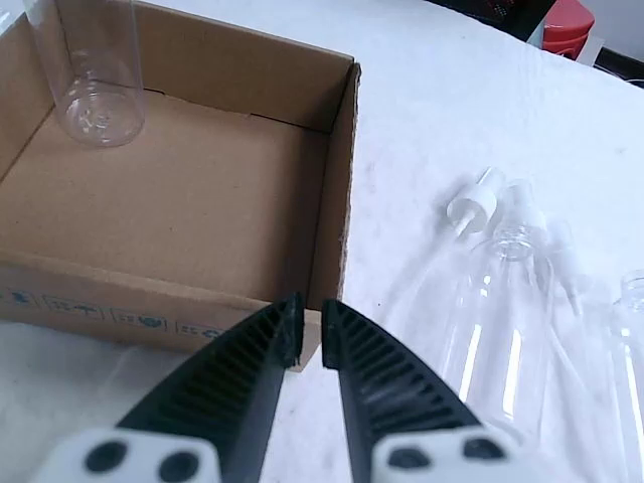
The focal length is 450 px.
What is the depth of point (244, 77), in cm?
31.0
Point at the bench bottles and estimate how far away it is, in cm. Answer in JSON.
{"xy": [503, 333], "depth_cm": 26.3}
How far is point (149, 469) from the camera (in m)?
0.070
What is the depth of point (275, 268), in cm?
27.2
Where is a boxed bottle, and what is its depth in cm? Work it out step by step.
Location: (96, 70)
Endpoints: (46, 75), (139, 67)
Size in the image = √((139 − 46)² + (75 − 67)²) = 93 px
Actual size ≈ 5.3 cm
Distance from the camera = focal length × actual size / size in the image = 450 × 5.3 / 93 = 25.6 cm
